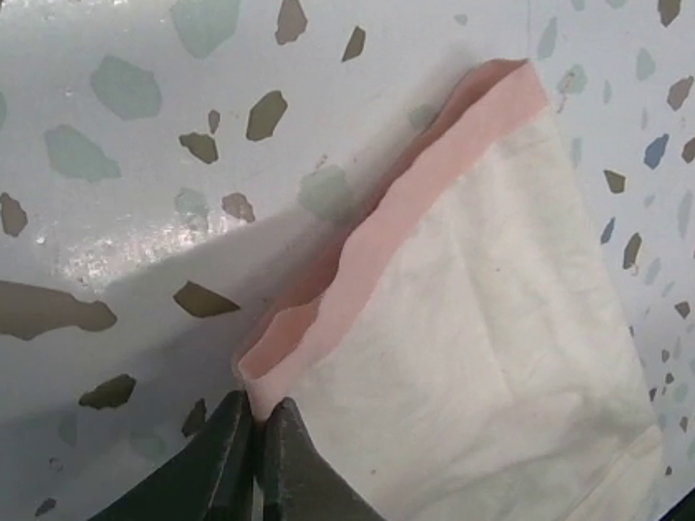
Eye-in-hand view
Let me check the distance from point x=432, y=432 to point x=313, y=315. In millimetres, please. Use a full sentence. The direct distance between point x=432, y=432 and point x=313, y=315 works out to 71mm.
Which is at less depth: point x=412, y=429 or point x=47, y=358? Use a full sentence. Of point x=412, y=429 and point x=47, y=358, the lower depth value goes to point x=47, y=358.
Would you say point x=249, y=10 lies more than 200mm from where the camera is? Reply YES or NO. NO
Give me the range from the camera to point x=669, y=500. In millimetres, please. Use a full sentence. Point x=669, y=500 has a depth from the camera of 380mm.
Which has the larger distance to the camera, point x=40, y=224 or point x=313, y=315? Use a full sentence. Between point x=40, y=224 and point x=313, y=315, the greater distance from the camera belongs to point x=313, y=315.
